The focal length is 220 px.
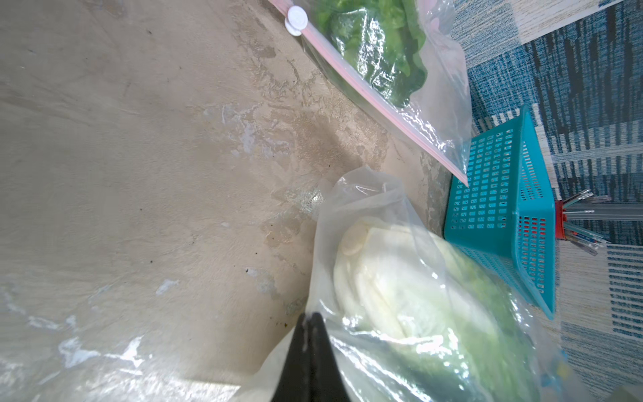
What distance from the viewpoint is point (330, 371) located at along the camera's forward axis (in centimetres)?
6.4

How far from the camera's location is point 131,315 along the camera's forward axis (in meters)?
0.135

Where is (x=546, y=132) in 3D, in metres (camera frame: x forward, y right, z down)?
(0.513, 0.538, -0.133)

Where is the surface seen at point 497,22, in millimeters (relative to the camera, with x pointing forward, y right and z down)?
(381, 318, -274)

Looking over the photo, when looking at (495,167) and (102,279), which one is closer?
(102,279)

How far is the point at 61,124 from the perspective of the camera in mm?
120

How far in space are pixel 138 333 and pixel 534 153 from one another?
2.077ft

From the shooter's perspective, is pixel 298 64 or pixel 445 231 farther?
pixel 445 231

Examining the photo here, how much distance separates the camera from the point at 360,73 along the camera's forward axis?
188 millimetres

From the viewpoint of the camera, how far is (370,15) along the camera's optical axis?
173 millimetres

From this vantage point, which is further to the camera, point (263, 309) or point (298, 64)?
point (298, 64)

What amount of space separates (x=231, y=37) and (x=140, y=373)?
0.227 metres

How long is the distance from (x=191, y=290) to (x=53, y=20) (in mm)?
163

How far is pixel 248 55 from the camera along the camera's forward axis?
186 mm

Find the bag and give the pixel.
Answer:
[362, 197]

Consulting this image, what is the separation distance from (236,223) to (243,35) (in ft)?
0.472

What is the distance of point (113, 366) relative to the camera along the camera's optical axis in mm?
130

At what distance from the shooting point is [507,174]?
0.345 m
